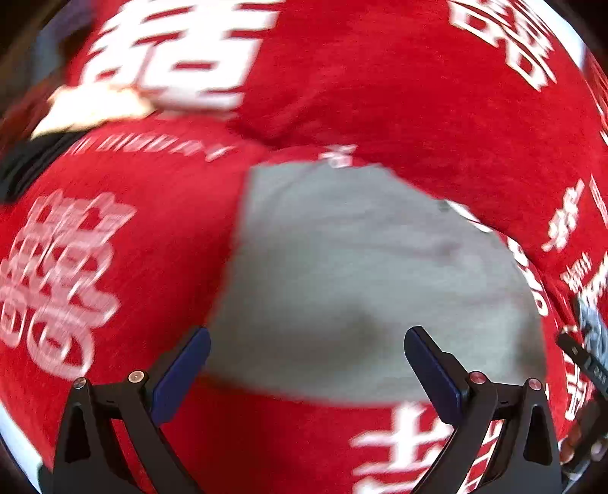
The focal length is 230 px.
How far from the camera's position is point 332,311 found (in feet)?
0.556

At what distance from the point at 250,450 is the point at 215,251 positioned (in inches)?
6.51

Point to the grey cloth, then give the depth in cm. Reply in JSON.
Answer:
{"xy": [364, 274], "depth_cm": 19.6}

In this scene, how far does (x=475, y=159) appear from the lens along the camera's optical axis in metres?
0.268

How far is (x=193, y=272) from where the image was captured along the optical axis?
0.181 meters

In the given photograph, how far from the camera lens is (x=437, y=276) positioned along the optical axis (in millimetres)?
223

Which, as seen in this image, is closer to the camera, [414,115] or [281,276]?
[281,276]

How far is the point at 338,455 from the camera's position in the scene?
114 mm

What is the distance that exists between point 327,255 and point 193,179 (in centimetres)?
17.1

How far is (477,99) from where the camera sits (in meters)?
0.208

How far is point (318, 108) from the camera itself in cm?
27.5

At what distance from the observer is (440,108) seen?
0.233 metres

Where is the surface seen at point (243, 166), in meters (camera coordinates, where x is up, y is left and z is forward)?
(0.122, 0.081, 0.284)

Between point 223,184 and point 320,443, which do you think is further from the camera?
point 223,184

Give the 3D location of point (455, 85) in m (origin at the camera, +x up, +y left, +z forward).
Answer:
(0.239, -0.205, 0.206)

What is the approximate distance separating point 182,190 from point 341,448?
271 millimetres

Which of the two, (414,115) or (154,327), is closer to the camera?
(154,327)

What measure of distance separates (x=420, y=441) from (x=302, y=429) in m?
0.095
